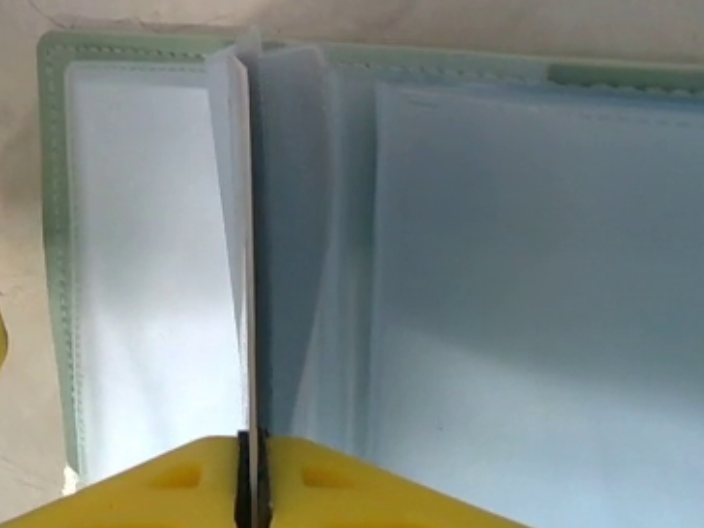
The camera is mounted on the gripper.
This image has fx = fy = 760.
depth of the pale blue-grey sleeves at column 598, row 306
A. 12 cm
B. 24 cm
A
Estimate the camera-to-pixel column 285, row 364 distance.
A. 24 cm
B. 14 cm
B
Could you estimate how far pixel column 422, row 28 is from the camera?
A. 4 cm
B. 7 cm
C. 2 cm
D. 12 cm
D
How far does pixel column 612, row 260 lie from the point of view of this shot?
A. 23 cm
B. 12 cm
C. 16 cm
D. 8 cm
B
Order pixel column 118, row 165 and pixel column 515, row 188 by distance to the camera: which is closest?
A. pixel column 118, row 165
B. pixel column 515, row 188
B
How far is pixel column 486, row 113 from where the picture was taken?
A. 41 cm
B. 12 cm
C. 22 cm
B
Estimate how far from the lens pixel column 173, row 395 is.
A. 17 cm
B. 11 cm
A
